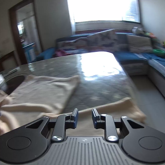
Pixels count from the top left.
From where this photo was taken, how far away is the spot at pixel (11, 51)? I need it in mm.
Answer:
1966 mm.
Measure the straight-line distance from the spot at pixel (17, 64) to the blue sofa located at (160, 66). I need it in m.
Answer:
3.220 m.
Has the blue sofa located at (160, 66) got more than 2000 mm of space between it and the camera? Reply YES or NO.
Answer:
NO.
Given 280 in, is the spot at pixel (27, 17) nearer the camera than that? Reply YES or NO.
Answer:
YES.
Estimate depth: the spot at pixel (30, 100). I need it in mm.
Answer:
282 mm.
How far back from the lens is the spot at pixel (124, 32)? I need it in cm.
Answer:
190.3 cm.
